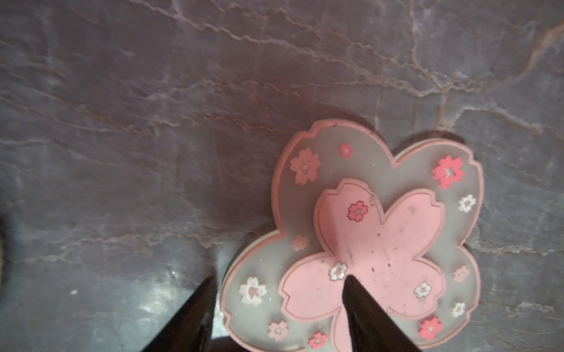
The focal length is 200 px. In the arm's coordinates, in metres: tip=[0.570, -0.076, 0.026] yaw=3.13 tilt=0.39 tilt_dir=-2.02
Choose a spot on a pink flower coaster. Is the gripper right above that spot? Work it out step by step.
Pink flower coaster: at (381, 237)
Spot straight below the gripper: (278, 278)
Offset right in the picture ≈ 0.058 m
Offset up in the picture ≈ 0.016 m
Picture right, in the arm's axes = (cos(yaw), sin(yaw)) = (cos(3.13), sin(3.13)) = (-1.000, 0.012)
Picture up, in the arm's axes = (-sin(yaw), cos(yaw)) = (-0.012, -1.000)
Move = offset right · picture right + offset up · picture up = 0.058 · (-1.000, 0.012) + 0.016 · (-0.012, -1.000) = (-0.058, -0.015) m
New position = tip + move = (0.570, -0.076) + (-0.058, -0.015) = (0.512, -0.091) m
Length of the move = √((-0.058)² + (-0.015)²) = 0.060 m
Lined up (within 0.02 m)? 0.060 ≥ 0.02, so no
